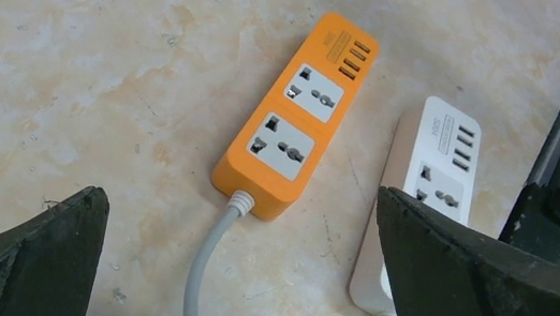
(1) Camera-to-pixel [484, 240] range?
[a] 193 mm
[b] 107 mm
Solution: [b]
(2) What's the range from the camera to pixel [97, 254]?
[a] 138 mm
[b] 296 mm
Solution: [a]
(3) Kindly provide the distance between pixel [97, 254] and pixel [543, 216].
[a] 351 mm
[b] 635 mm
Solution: [a]
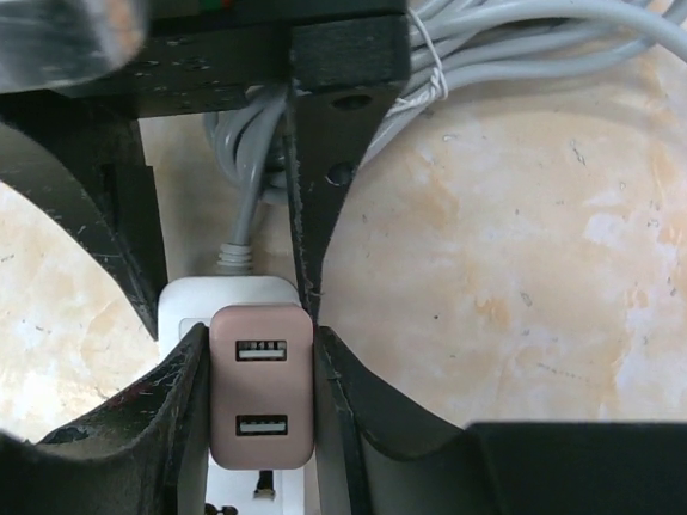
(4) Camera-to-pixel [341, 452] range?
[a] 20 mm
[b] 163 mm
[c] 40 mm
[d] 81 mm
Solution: [d]
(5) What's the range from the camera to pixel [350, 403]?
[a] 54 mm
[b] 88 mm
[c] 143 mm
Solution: [b]
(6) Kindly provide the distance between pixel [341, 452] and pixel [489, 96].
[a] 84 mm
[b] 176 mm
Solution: [b]
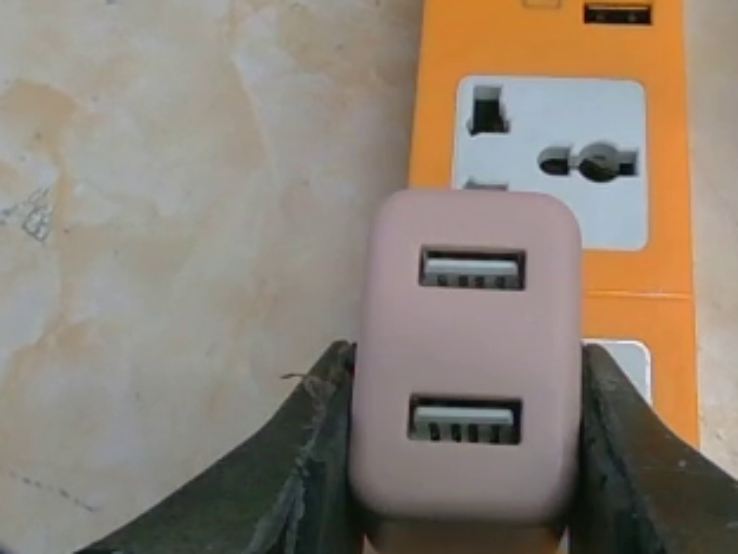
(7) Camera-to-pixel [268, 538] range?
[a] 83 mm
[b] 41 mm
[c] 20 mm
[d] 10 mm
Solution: [a]
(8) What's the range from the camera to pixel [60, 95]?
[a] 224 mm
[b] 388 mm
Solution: [a]
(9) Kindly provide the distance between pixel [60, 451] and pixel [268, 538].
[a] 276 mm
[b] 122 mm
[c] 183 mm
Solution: [b]
